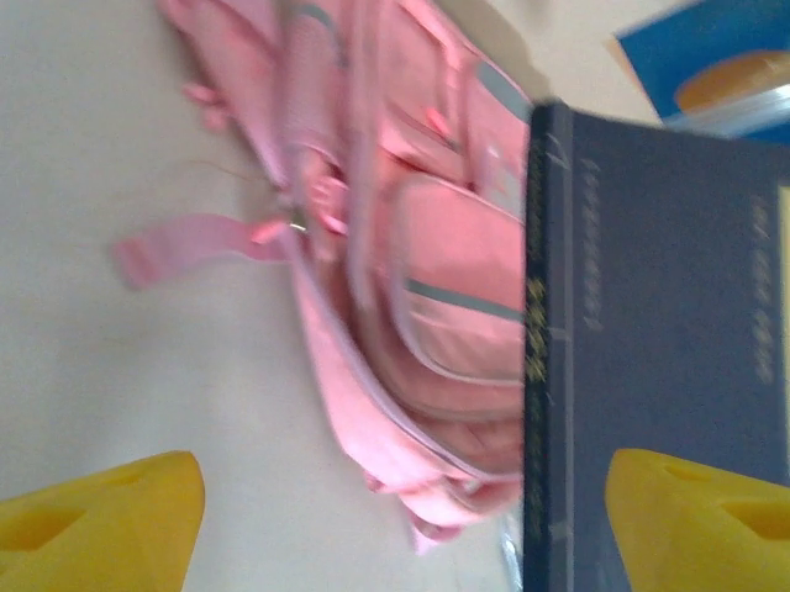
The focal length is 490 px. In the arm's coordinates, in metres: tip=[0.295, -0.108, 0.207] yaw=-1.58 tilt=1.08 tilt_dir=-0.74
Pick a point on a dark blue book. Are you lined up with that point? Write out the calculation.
Dark blue book: pixel (659, 280)
Going straight down, the gripper lands at: (65, 452)
Error right in the image ~ 0.080 m
Error up in the image ~ 0.050 m
Image right, in the arm's axes = (cos(yaw), sin(yaw)) = (cos(-1.58), sin(-1.58)) = (-0.009, -1.000)
Image up, in the arm's axes = (-sin(yaw), cos(yaw)) = (1.000, -0.009)
Move = error right * image right + error up * image up = 0.080 * (-0.009, -1.000) + 0.050 * (1.000, -0.009) = (0.049, -0.080) m
New position = tip + move = (0.295, -0.108) + (0.049, -0.080) = (0.344, -0.188) m
Distance to move = sqrt(0.049**2 + (-0.080)**2) = 0.094 m
Lined up (within 0.02 m)? 0.094 >= 0.02, so no
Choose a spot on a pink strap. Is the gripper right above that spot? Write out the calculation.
Pink strap: pixel (179, 246)
Going straight down, the gripper lands at: (65, 452)
Error right in the image ~ 0.038 m
Error up in the image ~ 0.106 m
Image right, in the arm's axes = (cos(yaw), sin(yaw)) = (cos(-1.58), sin(-1.58)) = (-0.009, -1.000)
Image up, in the arm's axes = (-sin(yaw), cos(yaw)) = (1.000, -0.009)
Move = error right * image right + error up * image up = 0.038 * (-0.009, -1.000) + 0.106 * (1.000, -0.009) = (0.106, -0.039) m
New position = tip + move = (0.295, -0.108) + (0.106, -0.039) = (0.401, -0.147) m
Distance to move = sqrt(0.106**2 + (-0.039)**2) = 0.113 m
Lined up (within 0.02 m)? 0.113 >= 0.02, so no
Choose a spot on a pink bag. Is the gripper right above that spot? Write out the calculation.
Pink bag: pixel (388, 132)
Going straight down, the gripper lands at: (65, 452)
Error right in the image ~ 0.150 m
Error up in the image ~ 0.209 m
Image right, in the arm's axes = (cos(yaw), sin(yaw)) = (cos(-1.58), sin(-1.58)) = (-0.009, -1.000)
Image up, in the arm's axes = (-sin(yaw), cos(yaw)) = (1.000, -0.009)
Move = error right * image right + error up * image up = 0.150 * (-0.009, -1.000) + 0.209 * (1.000, -0.009) = (0.208, -0.152) m
New position = tip + move = (0.295, -0.108) + (0.208, -0.152) = (0.503, -0.260) m
Distance to move = sqrt(0.208**2 + (-0.152)**2) = 0.258 m
Lined up (within 0.02 m)? 0.258 >= 0.02, so no
